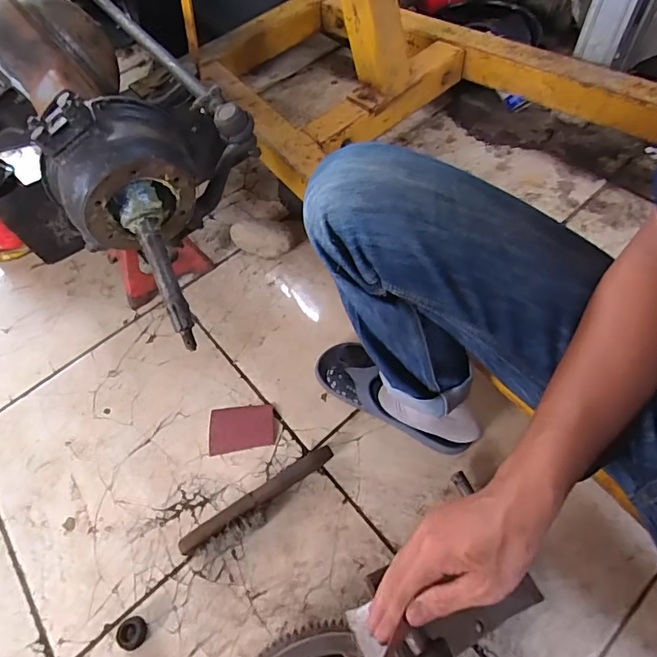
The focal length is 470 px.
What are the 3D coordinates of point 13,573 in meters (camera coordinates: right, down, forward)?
(-0.437, 0.335, 0.674)

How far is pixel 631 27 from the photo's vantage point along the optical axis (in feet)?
2.781

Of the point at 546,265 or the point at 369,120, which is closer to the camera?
the point at 546,265

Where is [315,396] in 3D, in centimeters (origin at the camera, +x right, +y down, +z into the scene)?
(-2.2, 10.5, 77.6)

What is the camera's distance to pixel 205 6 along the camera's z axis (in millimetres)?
1121

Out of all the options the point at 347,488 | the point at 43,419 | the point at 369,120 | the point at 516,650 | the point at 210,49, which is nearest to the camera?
the point at 516,650

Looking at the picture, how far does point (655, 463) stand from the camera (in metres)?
0.412

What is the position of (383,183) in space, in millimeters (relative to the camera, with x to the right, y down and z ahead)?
(43, -117, 370)

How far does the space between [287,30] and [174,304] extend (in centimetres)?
85.6

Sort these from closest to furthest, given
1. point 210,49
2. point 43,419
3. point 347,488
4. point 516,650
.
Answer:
point 516,650
point 347,488
point 43,419
point 210,49

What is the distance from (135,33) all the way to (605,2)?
2.689 ft

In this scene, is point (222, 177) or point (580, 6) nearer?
point (222, 177)

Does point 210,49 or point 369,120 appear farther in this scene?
point 210,49

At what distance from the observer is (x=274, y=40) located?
1090 mm

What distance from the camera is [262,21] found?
3.568ft

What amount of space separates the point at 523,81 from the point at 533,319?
2.367ft

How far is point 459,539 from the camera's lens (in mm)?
371

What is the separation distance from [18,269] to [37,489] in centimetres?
46.6

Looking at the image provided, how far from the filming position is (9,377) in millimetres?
832

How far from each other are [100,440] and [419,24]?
1040 mm

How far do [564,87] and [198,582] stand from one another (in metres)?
1.018

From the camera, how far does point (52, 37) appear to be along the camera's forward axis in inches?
26.53

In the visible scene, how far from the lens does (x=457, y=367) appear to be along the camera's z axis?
22.19 inches
